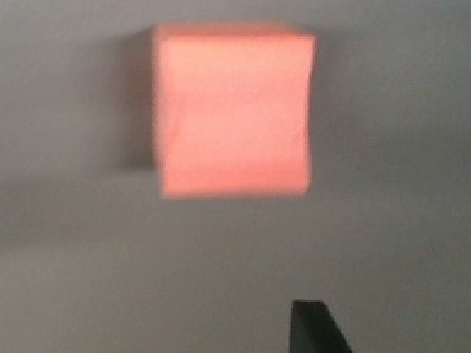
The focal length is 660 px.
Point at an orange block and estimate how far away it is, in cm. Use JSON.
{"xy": [232, 82], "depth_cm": 25.0}
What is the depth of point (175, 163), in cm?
25.5
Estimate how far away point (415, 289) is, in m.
0.332
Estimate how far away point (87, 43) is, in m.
0.304
